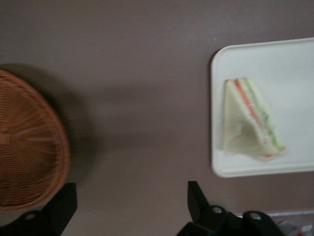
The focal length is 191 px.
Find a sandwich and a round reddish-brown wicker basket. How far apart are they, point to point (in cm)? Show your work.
Sandwich: at (250, 123), depth ≈ 37.8 cm
Round reddish-brown wicker basket: at (24, 147), depth ≈ 38.6 cm
Difference in the image plane ≈ 45.9 cm
Depth difference = 38.6 - 37.8 = 0.8 cm
Straight-line distance = √(difference in the image plane² + depth difference²) = √(45.9² + 0.8²) = 45.9 cm
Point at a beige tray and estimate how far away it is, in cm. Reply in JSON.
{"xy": [295, 68], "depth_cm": 34.7}
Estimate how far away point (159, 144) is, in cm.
39.7
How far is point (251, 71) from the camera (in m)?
0.349
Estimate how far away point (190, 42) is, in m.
0.337
